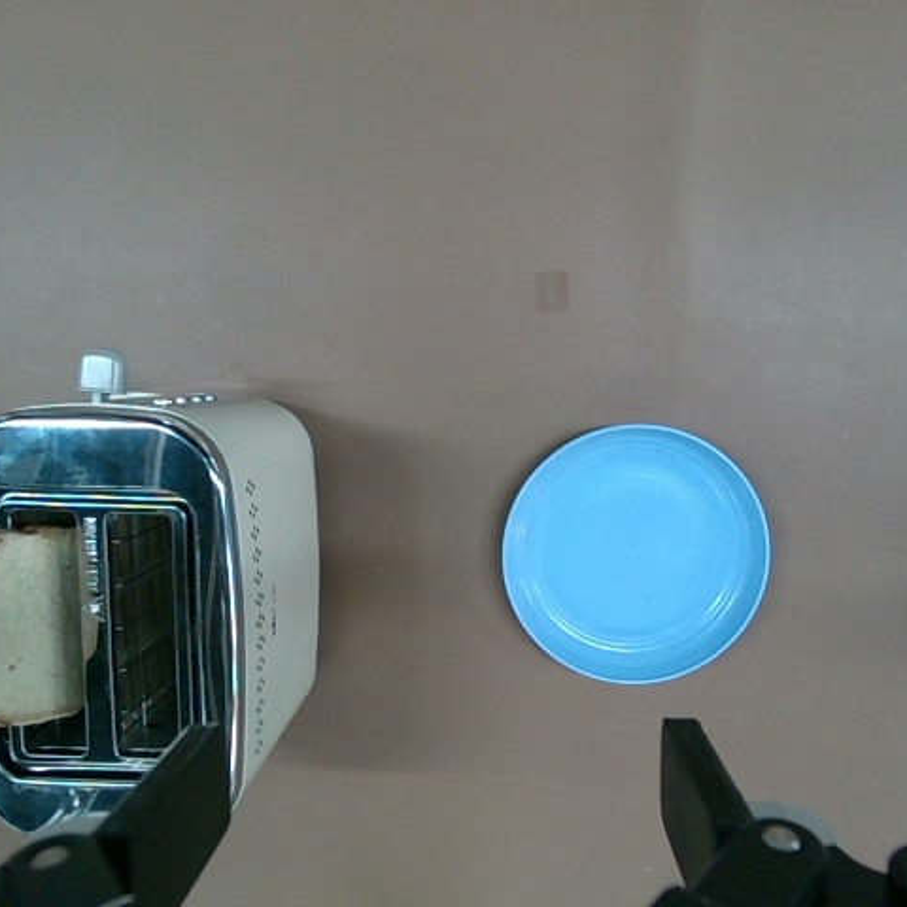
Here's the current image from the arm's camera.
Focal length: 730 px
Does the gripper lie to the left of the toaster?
no
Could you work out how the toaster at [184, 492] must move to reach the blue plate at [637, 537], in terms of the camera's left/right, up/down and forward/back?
27.1 centimeters right, 4.2 centimeters down, 18.0 centimeters forward
